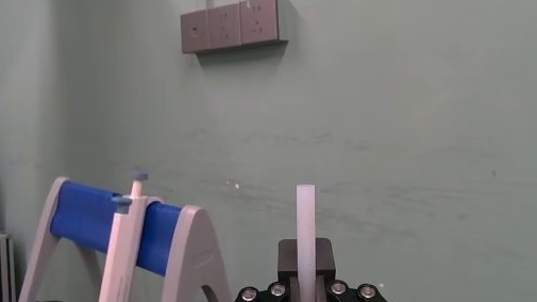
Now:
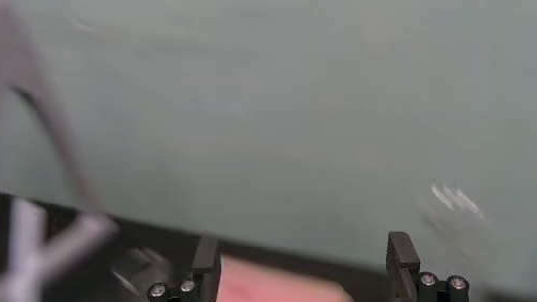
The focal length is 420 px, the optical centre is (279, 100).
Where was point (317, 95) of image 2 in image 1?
[470, 288]
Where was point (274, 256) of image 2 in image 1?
out of view
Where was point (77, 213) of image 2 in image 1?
out of view
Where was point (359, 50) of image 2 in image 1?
[519, 247]
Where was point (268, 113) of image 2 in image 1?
[415, 299]
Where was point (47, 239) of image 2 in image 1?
out of view
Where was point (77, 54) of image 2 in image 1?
[232, 213]
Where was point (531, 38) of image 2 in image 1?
out of view
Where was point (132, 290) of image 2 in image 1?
out of view
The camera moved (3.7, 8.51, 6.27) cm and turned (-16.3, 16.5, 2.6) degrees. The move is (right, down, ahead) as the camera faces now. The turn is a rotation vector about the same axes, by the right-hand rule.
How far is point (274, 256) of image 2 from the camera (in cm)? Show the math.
In image 1: out of view, so can't triangulate
Depth by eye ≈ 42.6 cm
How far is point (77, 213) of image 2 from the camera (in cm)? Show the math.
In image 1: out of view, so can't triangulate
Depth by eye ≈ 51.4 cm
